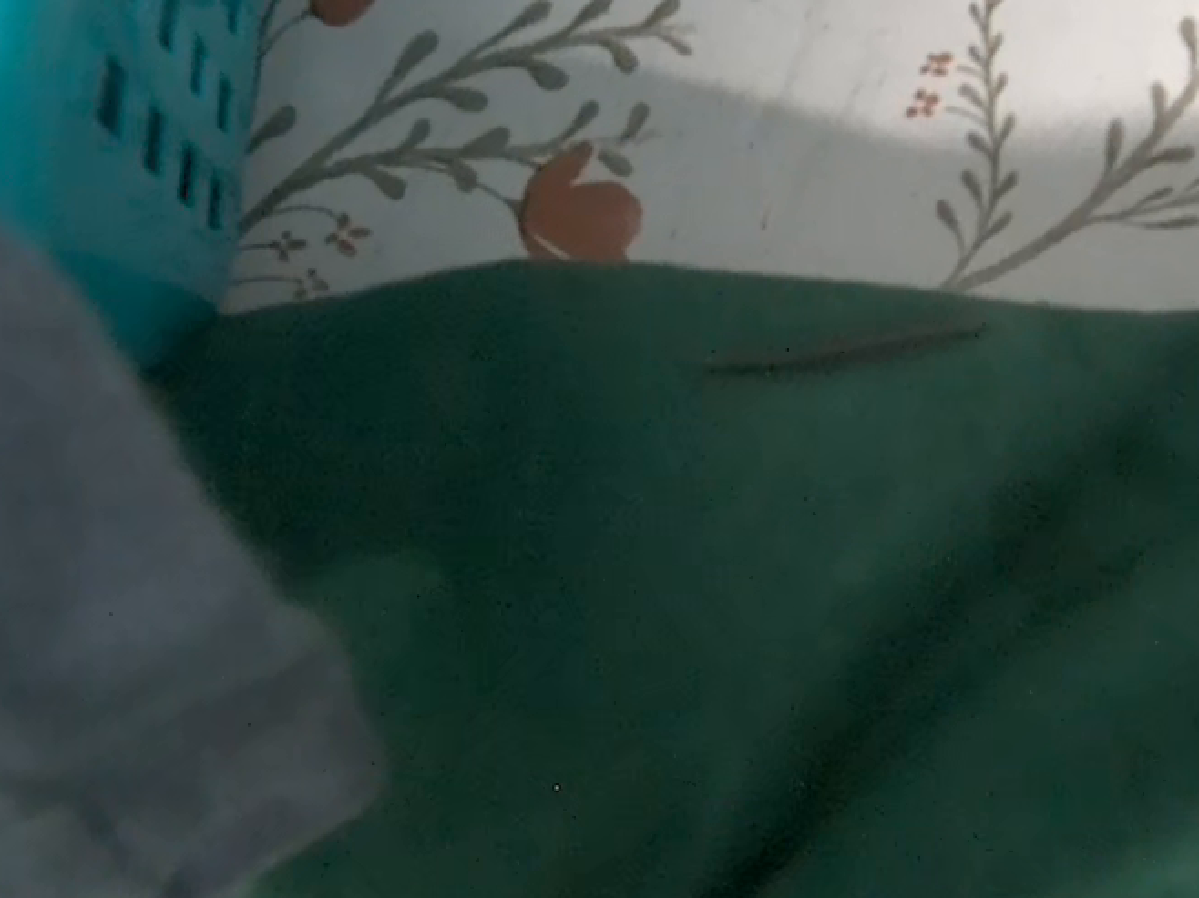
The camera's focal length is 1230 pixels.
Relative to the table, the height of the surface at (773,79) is 0.0 inches.
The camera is 6.0 inches above the table.
